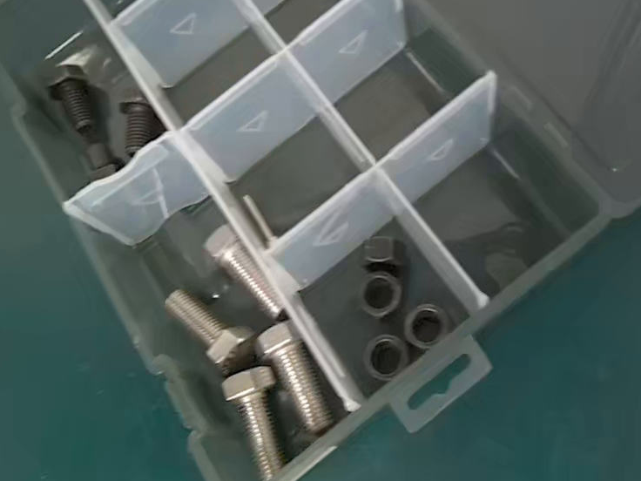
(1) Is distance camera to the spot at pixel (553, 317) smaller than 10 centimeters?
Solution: no
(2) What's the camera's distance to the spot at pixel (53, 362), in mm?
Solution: 330 millimeters
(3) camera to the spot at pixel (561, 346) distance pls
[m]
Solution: 0.27 meters
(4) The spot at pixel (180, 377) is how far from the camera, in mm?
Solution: 260 millimeters
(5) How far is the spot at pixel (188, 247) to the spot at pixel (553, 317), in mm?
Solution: 194 millimeters
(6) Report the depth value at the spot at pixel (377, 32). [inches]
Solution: 13 inches
